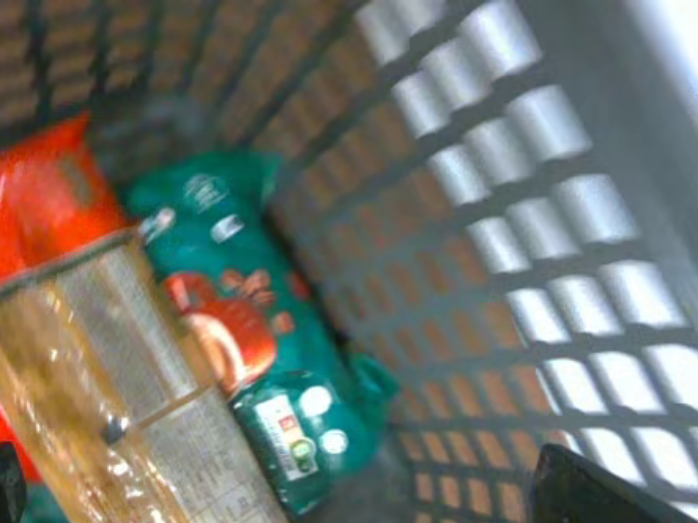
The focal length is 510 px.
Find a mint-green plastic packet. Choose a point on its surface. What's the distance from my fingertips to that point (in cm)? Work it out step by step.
Where the fingertips would meet: pixel (277, 469), depth ~ 9.5 cm
Mint-green plastic packet: pixel (309, 410), depth ~ 26.7 cm
Ahead = object depth - fingertip depth = 26.7 - 9.5 = 17.2 cm
Right of the fingertips ~ 1.6 cm
Down from the fingertips ~ 3.2 cm
Total distance = sqrt(ahead**2 + right**2 + down**2) = sqrt(17.2**2 + 1.6**2 + 3.2**2) = 17.6 cm
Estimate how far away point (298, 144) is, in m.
0.299
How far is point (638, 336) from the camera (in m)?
0.195
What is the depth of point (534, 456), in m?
0.261
